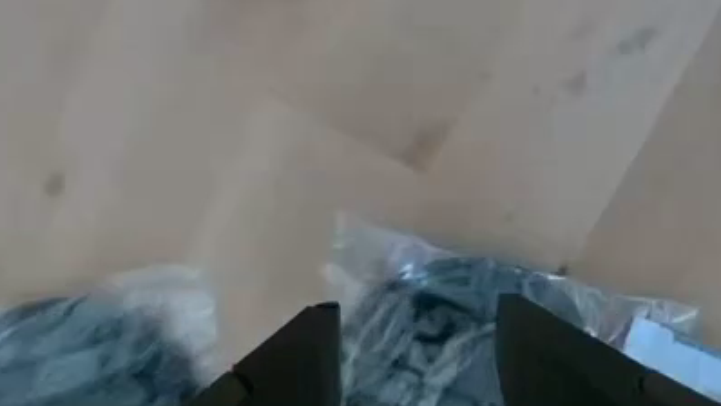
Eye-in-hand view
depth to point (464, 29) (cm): 14.6
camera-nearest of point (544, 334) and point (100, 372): point (544, 334)
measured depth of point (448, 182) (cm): 15.1
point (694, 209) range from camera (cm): 15.1
